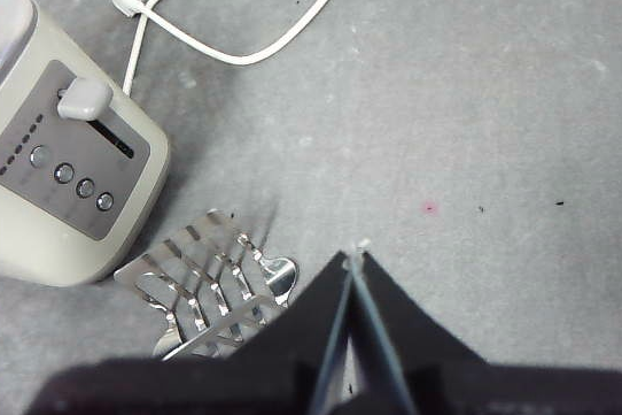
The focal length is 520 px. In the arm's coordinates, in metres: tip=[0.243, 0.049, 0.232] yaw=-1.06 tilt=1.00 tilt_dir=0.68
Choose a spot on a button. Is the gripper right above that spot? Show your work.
Button: at (64, 174)
Spot straight below the gripper: (448, 408)
Offset right in the picture ≈ -0.223 m
Offset up in the picture ≈ 0.127 m
Picture right, in the arm's axes = (cos(yaw), sin(yaw)) = (cos(-1.06), sin(-1.06)) = (0.489, -0.872)
Picture up, in the arm's axes = (-sin(yaw), cos(yaw)) = (0.872, 0.489)
Move = offset right · picture right + offset up · picture up = -0.223 · (0.489, -0.872) + 0.127 · (0.872, 0.489) = (0.002, 0.257) m
Goal = tip + move = (0.243, 0.049) + (0.002, 0.257) = (0.245, 0.306) m
Distance to move = √(0.002² + 0.257²) = 0.257 m
Lined up (within 0.02 m)? 0.257 ≥ 0.02, so no
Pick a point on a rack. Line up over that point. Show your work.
Rack: at (209, 283)
Spot straight below the gripper: (448, 408)
Offset right in the picture ≈ -0.166 m
Offset up in the picture ≈ 0.088 m
Picture right, in the arm's axes = (cos(yaw), sin(yaw)) = (cos(-1.06), sin(-1.06)) = (0.489, -0.872)
Picture up, in the arm's axes = (-sin(yaw), cos(yaw)) = (0.872, 0.489)
Move = offset right · picture right + offset up · picture up = -0.166 · (0.489, -0.872) + 0.088 · (0.872, 0.489) = (-0.004, 0.188) m
Goal = tip + move = (0.243, 0.049) + (-0.004, 0.188) = (0.239, 0.237) m
Distance to move = √((-0.004)² + 0.188²) = 0.188 m
Lined up to begin with (within 0.02 m)? 0.188 ≥ 0.02, so no
